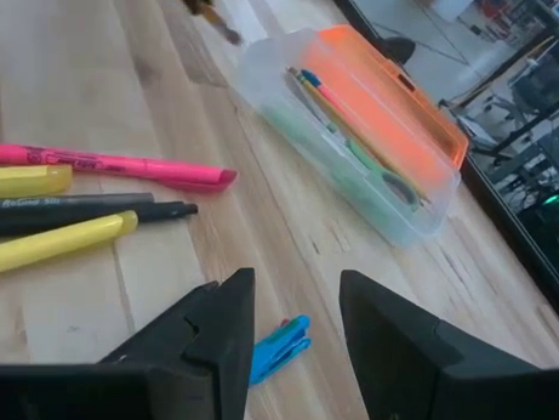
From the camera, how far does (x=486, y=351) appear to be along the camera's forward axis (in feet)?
0.211

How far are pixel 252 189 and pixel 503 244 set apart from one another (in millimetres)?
343

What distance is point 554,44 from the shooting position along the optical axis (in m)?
3.010

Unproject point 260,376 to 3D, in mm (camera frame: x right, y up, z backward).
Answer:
(-10, -83, -195)

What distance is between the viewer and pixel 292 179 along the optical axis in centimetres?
31.7

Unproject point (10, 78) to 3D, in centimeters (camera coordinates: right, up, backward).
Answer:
(-15.5, 7.6, -22.1)

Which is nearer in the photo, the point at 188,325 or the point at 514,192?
the point at 188,325

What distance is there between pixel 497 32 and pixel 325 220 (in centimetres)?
406.9

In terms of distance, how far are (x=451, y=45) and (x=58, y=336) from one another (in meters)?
4.793

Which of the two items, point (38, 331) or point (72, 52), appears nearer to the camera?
point (38, 331)

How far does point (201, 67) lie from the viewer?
1.104 ft

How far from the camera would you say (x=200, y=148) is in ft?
0.906

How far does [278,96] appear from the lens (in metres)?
0.319

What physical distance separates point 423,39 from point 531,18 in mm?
975

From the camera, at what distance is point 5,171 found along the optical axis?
0.177m

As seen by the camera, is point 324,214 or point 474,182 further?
point 474,182

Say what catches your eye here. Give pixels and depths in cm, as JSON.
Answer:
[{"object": "pink highlighter", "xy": [115, 165], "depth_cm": 21.9}, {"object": "black pen", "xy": [18, 215], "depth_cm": 17.2}]

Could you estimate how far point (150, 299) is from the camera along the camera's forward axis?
0.193 m
